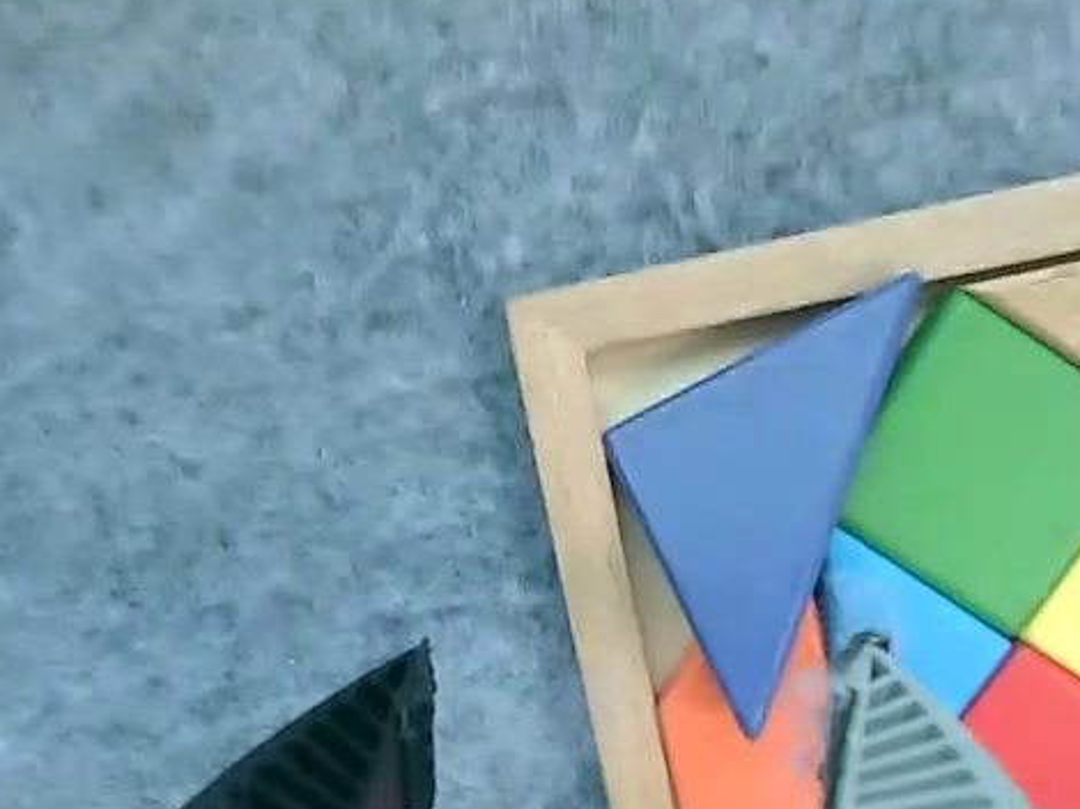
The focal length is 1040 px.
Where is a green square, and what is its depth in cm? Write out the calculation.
Position in the image: (998, 458)
Edges: (915, 571), (1059, 355)
Size in pixels = sqrt((1059 - 915)**2 + (571 - 355)**2) = 260 px
Actual size ~ 3.5 cm
Depth = focal length * actual size / size in pixels = 1040 * 3.5 / 260 = 14.0 cm
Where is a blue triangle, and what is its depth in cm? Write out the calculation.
Position in the image: (734, 470)
Edges: (615, 427), (840, 509)
Size in pixels = sqrt((840 - 615)**2 + (509 - 427)**2) = 239 px
Actual size ~ 3.1 cm
Depth = focal length * actual size / size in pixels = 1040 * 3.1 / 239 = 13.5 cm
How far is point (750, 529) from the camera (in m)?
0.14
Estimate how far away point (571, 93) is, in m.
0.15
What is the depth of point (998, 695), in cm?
14.7
